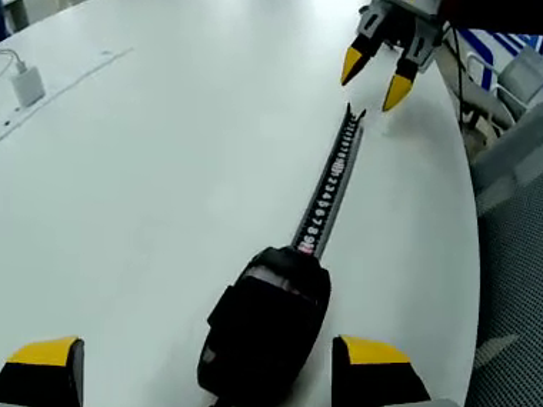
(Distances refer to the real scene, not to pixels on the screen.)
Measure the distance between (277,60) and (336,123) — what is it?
0.185 meters

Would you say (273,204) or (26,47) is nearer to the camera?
(273,204)

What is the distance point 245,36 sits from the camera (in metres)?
0.539

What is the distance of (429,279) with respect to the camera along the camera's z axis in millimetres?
242

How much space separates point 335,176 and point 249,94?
17.7 cm

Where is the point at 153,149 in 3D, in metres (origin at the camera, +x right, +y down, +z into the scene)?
(-0.123, -0.058, 0.297)

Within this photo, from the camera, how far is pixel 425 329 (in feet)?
0.696

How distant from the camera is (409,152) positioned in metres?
0.351

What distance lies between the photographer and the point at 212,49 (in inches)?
18.95

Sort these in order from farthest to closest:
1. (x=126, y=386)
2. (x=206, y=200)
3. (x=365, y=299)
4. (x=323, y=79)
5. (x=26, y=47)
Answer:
1. (x=26, y=47)
2. (x=323, y=79)
3. (x=206, y=200)
4. (x=365, y=299)
5. (x=126, y=386)

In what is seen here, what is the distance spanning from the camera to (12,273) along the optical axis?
0.182m

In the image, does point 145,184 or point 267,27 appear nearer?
point 145,184

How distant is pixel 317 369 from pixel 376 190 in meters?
0.186

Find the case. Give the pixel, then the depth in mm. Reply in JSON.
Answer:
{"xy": [265, 326], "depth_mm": 114}

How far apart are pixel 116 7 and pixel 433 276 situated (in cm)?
101.8

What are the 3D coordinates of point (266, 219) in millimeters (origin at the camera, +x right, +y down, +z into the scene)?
(-4, 13, 260)

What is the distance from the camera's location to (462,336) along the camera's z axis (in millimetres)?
209

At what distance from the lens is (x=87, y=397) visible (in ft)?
0.461
